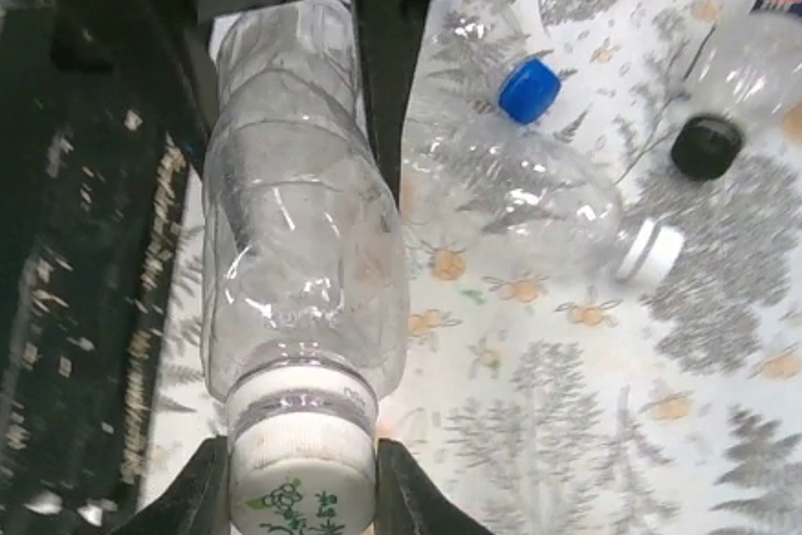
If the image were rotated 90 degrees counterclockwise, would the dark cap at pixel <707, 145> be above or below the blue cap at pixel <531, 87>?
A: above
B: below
A
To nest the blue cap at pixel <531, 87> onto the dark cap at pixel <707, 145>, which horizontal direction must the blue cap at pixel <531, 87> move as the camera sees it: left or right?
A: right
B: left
A
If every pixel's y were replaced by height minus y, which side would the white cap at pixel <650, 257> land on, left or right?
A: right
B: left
A
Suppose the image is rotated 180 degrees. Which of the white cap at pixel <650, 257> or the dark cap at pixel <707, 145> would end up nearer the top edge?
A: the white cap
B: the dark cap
A
